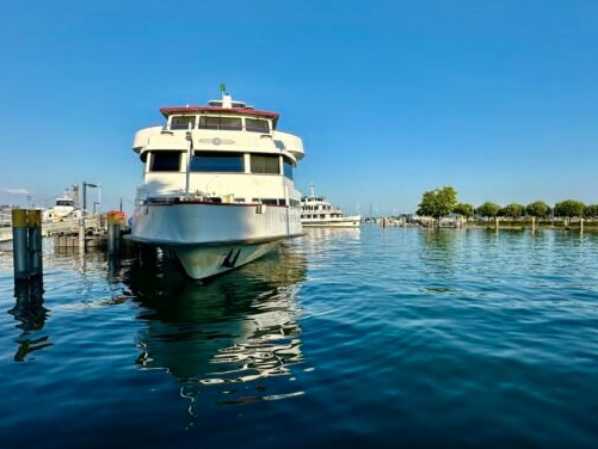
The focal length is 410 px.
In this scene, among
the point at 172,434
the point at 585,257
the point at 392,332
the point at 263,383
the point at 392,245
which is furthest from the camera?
the point at 392,245

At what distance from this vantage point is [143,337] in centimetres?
776

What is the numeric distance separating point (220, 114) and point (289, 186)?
445 cm

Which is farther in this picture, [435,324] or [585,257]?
[585,257]

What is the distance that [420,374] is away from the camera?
5.50m

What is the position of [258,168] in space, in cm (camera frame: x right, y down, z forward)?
(-164, -226, 1703)

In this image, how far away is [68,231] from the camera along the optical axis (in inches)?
1380

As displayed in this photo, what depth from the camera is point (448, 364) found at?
5859 mm

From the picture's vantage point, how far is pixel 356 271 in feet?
57.3

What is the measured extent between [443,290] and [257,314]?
5903mm

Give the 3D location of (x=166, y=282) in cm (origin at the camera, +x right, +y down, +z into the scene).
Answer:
(-466, 206, 1476)

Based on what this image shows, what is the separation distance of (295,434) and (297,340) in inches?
130

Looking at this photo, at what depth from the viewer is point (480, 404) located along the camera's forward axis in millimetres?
4530

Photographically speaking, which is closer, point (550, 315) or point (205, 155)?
point (550, 315)

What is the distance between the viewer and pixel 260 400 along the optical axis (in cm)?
482

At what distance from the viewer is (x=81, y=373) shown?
5.88m

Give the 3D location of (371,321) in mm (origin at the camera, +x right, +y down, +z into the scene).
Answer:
(1519, 2025, 8512)

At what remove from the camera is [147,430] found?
162 inches

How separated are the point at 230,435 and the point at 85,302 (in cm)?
876

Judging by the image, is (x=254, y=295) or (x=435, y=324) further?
(x=254, y=295)

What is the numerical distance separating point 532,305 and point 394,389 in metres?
6.78

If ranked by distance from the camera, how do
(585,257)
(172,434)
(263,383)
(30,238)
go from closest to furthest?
(172,434), (263,383), (30,238), (585,257)

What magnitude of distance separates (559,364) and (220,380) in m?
4.79
